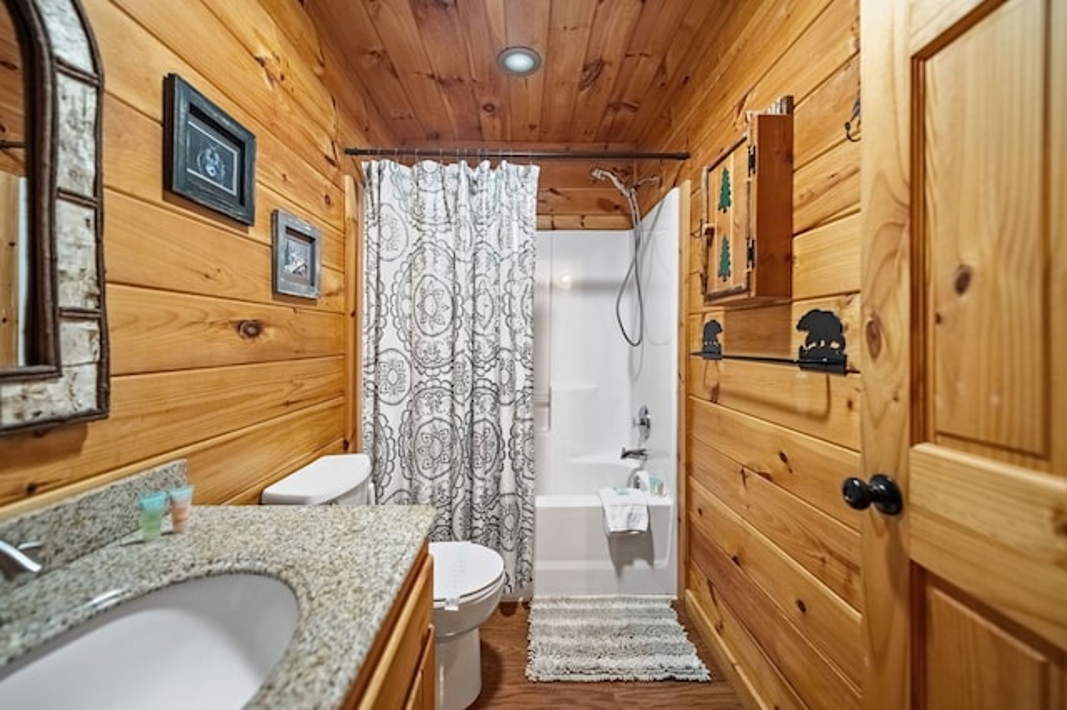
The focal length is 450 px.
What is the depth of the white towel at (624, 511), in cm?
208.8
